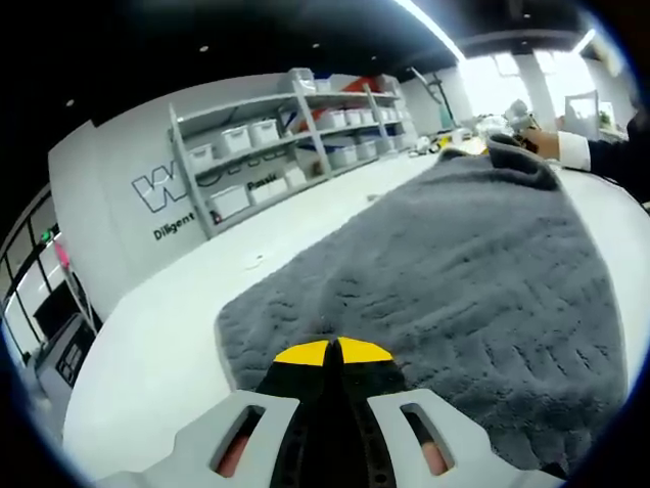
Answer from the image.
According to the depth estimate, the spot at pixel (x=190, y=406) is 105 mm from the camera.
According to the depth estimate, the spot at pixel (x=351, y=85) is 3676 mm from the camera.
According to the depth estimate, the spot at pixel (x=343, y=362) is 84 mm from the camera.
